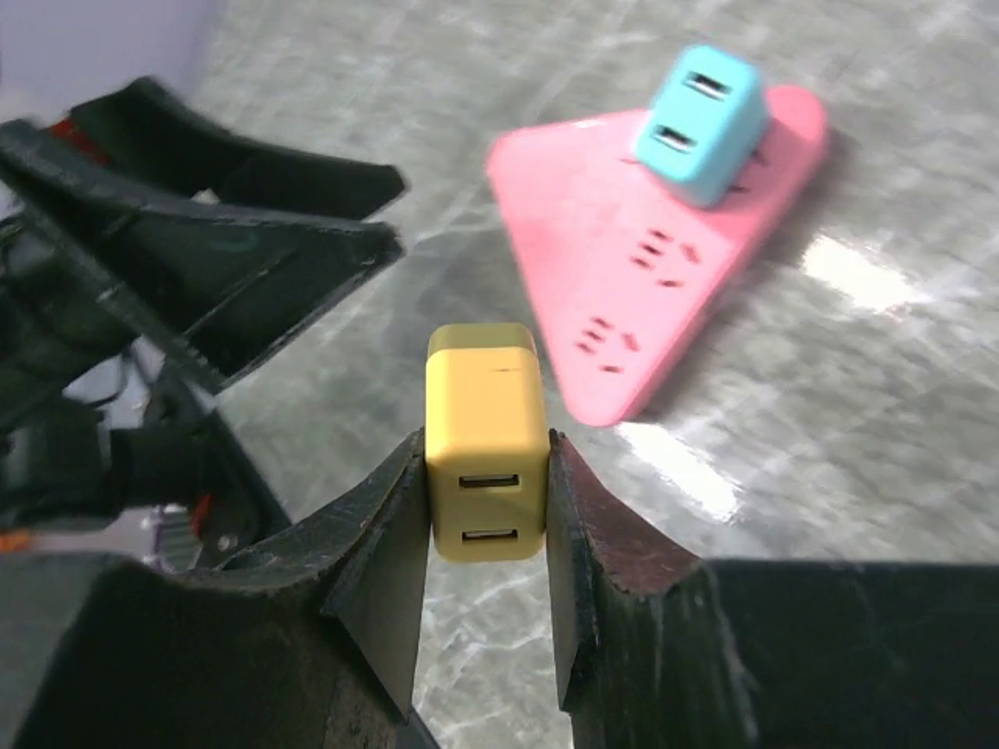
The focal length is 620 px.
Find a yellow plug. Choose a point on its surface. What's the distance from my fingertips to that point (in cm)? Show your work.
Where the fingertips would meet: pixel (489, 447), depth ≈ 14.9 cm
Yellow plug: pixel (487, 428), depth ≈ 12.5 cm
Ahead = object depth − fingertip depth = 12.5 − 14.9 = -2.4 cm
Right of the fingertips ≈ 0.1 cm
Down from the fingertips ≈ -0.7 cm
Total distance = √(ahead² + right² + down²) = √((-2.4)² + 0.1² + (-0.7)²) = 2.5 cm
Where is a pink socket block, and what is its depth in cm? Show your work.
Position in the image: (626, 266)
Opposite edges: (527, 289), (790, 203)
Size in pixels = √((790 − 527)² + (289 − 203)²) = 277 px
Real size ≈ 10.8 cm
Depth = focal length × real size ÷ size in pixels = 620 × 10.8 ÷ 277 = 24.2 cm
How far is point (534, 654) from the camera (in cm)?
3.1
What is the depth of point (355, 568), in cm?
7.6
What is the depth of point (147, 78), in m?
0.26
